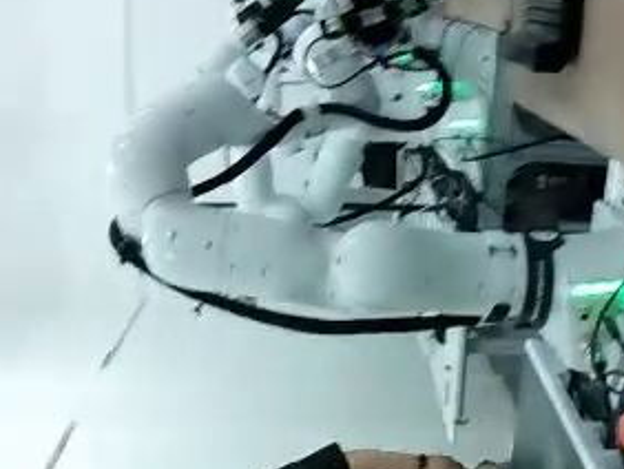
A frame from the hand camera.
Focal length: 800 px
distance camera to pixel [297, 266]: 101 centimetres
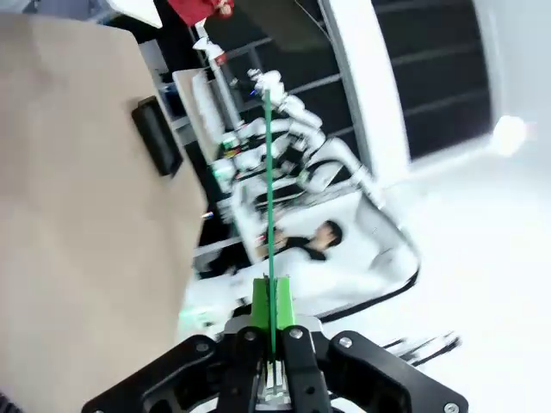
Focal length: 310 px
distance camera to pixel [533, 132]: 387 centimetres
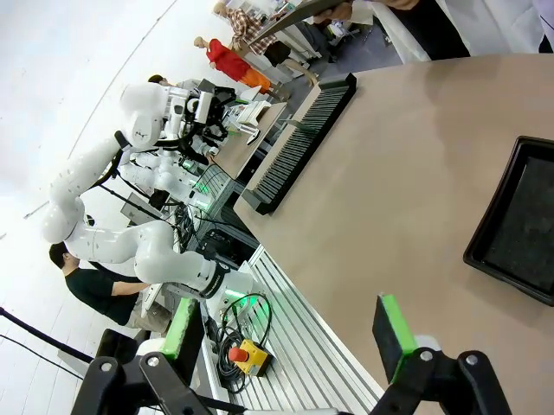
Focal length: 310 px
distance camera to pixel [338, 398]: 55 centimetres
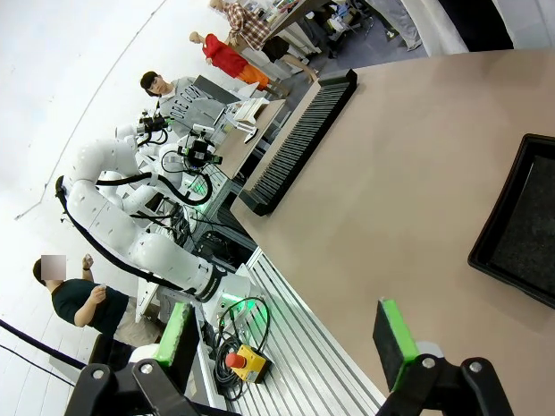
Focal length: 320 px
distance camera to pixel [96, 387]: 8 centimetres
